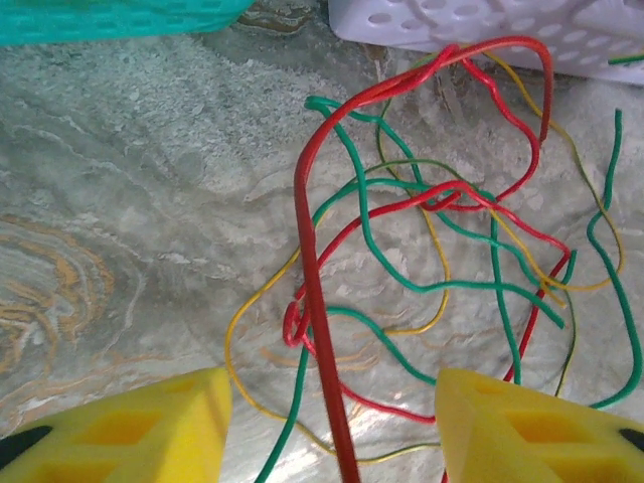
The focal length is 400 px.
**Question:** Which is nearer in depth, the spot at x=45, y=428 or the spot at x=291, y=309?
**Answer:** the spot at x=45, y=428

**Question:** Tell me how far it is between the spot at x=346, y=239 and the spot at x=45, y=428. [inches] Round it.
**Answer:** 5 in

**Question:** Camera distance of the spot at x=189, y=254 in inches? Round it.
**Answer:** 6 in

